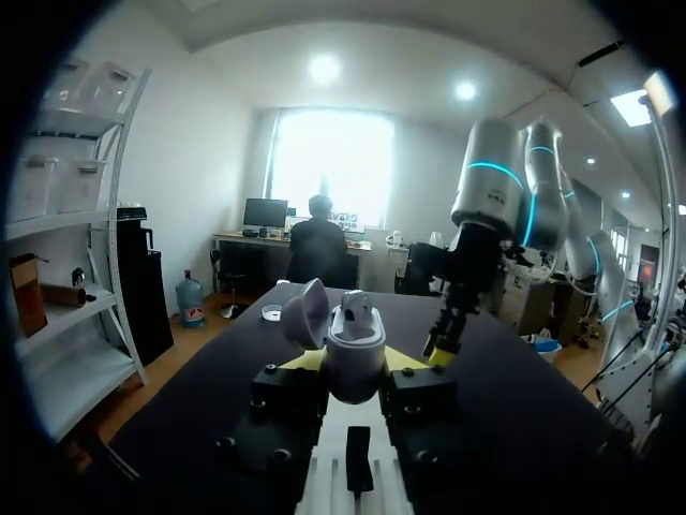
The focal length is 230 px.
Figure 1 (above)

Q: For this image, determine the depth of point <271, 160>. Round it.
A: Point <271, 160> sits about 2.7 m away.
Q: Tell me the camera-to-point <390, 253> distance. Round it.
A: 2.7 m, roughly.
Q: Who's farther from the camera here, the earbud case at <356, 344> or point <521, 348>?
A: Probably point <521, 348>.
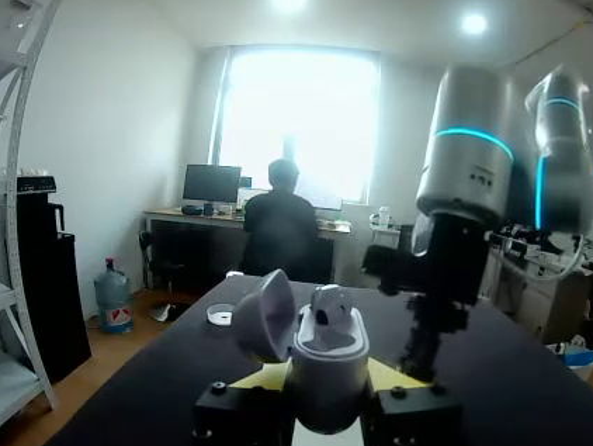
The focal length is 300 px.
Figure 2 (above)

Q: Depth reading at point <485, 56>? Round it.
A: Close to 2.1 m.
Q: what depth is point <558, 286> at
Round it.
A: Roughly 1.2 m from the viewpoint.
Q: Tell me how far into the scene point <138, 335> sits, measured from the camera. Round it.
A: Somewhere near 1.7 m.
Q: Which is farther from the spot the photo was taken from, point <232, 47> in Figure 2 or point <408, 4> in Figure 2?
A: It would be point <232, 47> in Figure 2.
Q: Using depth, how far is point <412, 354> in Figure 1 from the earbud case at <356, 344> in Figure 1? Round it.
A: About 0.3 m.
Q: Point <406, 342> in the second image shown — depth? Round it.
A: Looks like 0.4 m.
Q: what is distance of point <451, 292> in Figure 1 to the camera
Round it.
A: Estimated at 0.3 m.
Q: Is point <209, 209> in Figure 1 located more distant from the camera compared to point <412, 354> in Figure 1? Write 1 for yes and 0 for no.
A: 1
